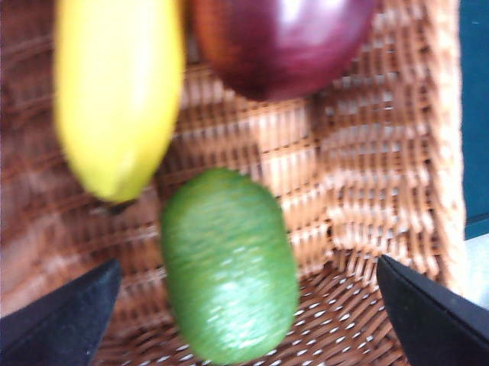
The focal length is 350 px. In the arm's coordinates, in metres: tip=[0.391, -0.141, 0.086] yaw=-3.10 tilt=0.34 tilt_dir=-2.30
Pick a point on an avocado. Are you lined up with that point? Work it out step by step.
Avocado: pixel (233, 286)
Going straight down, the gripper lands at: (252, 266)
Error right in the picture ~ -0.008 m
Error up in the picture ~ -0.006 m
Picture right, in the arm's axes = (cos(yaw), sin(yaw)) = (cos(-3.10), sin(-3.10)) = (-0.999, -0.042)
Picture up, in the arm's axes = (-sin(yaw), cos(yaw)) = (0.042, -0.999)
Move = error right * picture right + error up * picture up = -0.008 * (-0.999, -0.042) + (-0.006) * (0.042, -0.999) = (0.008, 0.006) m
Target = tip + move = (0.391, -0.141) + (0.008, 0.006) = (0.399, -0.135) m
Length of the move = sqrt(0.008**2 + 0.006**2) = 0.010 m
Lined up (within 0.02 m)? 0.010 < 0.02, so yes
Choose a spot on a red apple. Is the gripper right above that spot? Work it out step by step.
Red apple: pixel (273, 49)
Going straight down, the gripper lands at: (252, 266)
Error right in the picture ~ 0.004 m
Error up in the picture ~ 0.072 m
Picture right, in the arm's axes = (cos(yaw), sin(yaw)) = (cos(-3.10), sin(-3.10)) = (-0.999, -0.042)
Picture up, in the arm's axes = (-sin(yaw), cos(yaw)) = (0.042, -0.999)
Move = error right * picture right + error up * picture up = 0.004 * (-0.999, -0.042) + 0.072 * (0.042, -0.999) = (-0.001, -0.072) m
Target = tip + move = (0.391, -0.141) + (-0.001, -0.072) = (0.390, -0.213) m
Length of the move = sqrt((-0.001)**2 + (-0.072)**2) = 0.072 m
Lined up (within 0.02 m)? 0.072 >= 0.02, so no
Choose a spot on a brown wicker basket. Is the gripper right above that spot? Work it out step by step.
Brown wicker basket: pixel (359, 159)
Going straight down, the gripper lands at: (252, 266)
Error right in the picture ~ 0.056 m
Error up in the picture ~ 0.036 m
Picture right, in the arm's axes = (cos(yaw), sin(yaw)) = (cos(-3.10), sin(-3.10)) = (-0.999, -0.042)
Picture up, in the arm's axes = (-sin(yaw), cos(yaw)) = (0.042, -0.999)
Move = error right * picture right + error up * picture up = 0.056 * (-0.999, -0.042) + 0.036 * (0.042, -0.999) = (-0.054, -0.038) m
Target = tip + move = (0.391, -0.141) + (-0.054, -0.038) = (0.337, -0.179) m
Length of the move = sqrt((-0.054)**2 + (-0.038)**2) = 0.066 m
Lined up (within 0.02 m)? 0.066 >= 0.02, so no
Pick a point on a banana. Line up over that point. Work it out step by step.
Banana: pixel (119, 60)
Going straight down, the gripper lands at: (252, 266)
Error right in the picture ~ -0.042 m
Error up in the picture ~ 0.070 m
Picture right, in the arm's axes = (cos(yaw), sin(yaw)) = (cos(-3.10), sin(-3.10)) = (-0.999, -0.042)
Picture up, in the arm's axes = (-sin(yaw), cos(yaw)) = (0.042, -0.999)
Move = error right * picture right + error up * picture up = -0.042 * (-0.999, -0.042) + 0.070 * (0.042, -0.999) = (0.045, -0.068) m
Target = tip + move = (0.391, -0.141) + (0.045, -0.068) = (0.436, -0.209) m
Length of the move = sqrt(0.045**2 + (-0.068)**2) = 0.082 m
Lined up before the move (within 0.02 m)? 0.082 >= 0.02, so no
